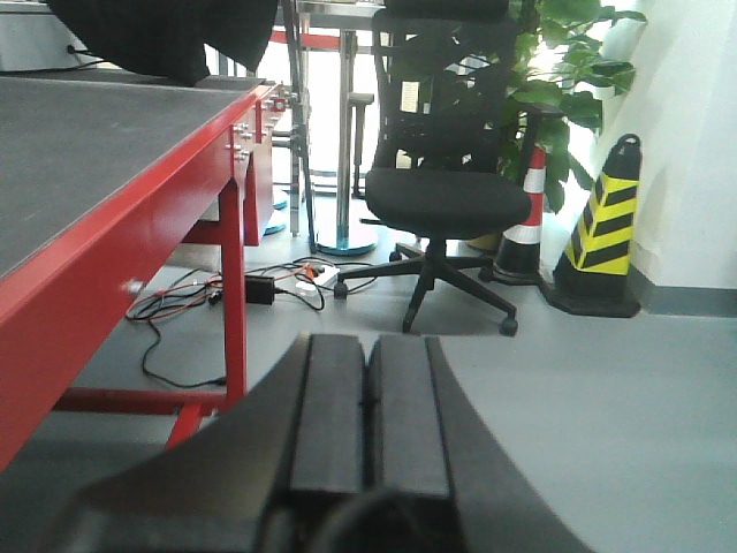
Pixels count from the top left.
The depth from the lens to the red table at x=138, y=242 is 59.4 cm.
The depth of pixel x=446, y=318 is 192.4 cm.
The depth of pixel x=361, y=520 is 7.1 cm.
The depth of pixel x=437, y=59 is 195.1 cm.
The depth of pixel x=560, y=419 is 146.0 cm.
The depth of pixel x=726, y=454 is 136.2 cm.
